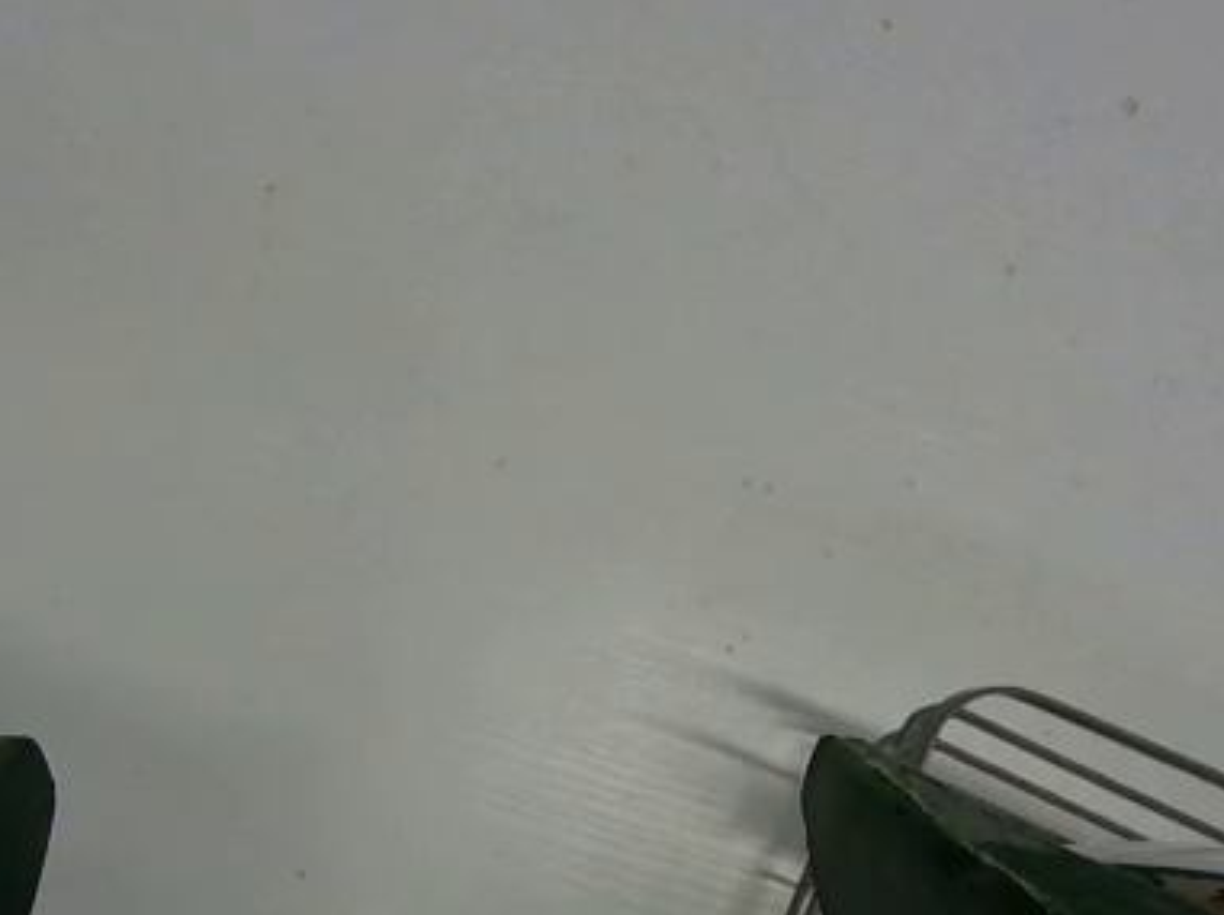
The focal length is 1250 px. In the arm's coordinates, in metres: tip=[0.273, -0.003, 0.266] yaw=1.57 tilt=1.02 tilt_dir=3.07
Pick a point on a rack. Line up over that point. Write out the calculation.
Rack: pixel (1084, 778)
Going straight down, the gripper lands at: (358, 766)
Error right in the image ≈ 0.255 m
Error up in the image ≈ -0.006 m
Image right, in the arm's axes = (cos(yaw), sin(yaw)) = (cos(1.57), sin(1.57)) = (0.001, 1.000)
Image up, in the arm's axes = (-sin(yaw), cos(yaw)) = (-1.000, 0.001)
Move = error right × image right + error up × image up = 0.255 × (0.001, 1.000) + (-0.006) × (-1.000, 0.001) = (0.006, 0.255) m
Goal = tip + move = (0.273, -0.003) + (0.006, 0.255) = (0.279, 0.252) m
Distance to move = √(0.006² + 0.255²) = 0.255 m
Already lined up (within 0.02 m)? 0.255 ≥ 0.02, so no
